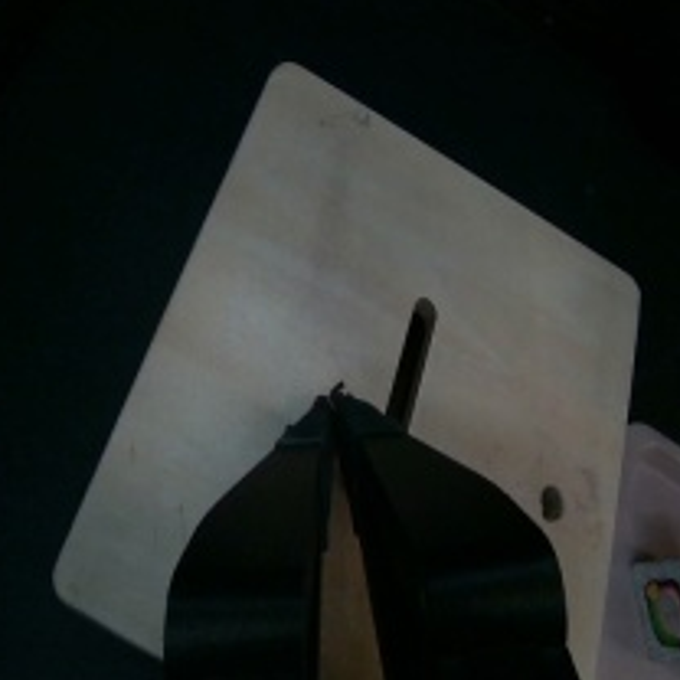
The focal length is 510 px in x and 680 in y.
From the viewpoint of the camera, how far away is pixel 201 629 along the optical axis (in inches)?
2.70

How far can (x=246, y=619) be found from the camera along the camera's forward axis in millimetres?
69

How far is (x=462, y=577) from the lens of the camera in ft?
0.23

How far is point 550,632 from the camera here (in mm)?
72

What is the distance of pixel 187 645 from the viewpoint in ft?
0.22
